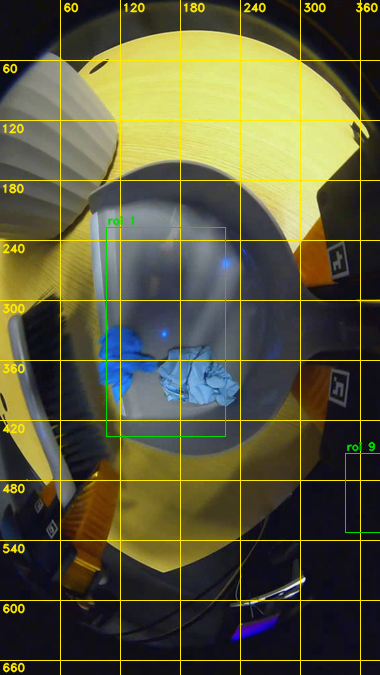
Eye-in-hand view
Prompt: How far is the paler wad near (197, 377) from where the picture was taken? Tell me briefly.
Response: 15 cm.

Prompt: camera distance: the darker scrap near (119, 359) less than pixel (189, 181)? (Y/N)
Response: N.

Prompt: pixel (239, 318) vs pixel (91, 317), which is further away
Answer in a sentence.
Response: The farther one is pixel (91, 317).

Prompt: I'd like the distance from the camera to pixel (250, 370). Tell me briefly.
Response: Roughly 15 cm from the viewpoint.

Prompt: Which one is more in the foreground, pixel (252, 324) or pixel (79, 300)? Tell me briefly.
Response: Should be pixel (252, 324).

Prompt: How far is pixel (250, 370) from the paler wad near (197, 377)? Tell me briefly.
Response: 4 cm

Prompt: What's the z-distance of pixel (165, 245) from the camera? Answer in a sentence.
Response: I'd say 14 cm.

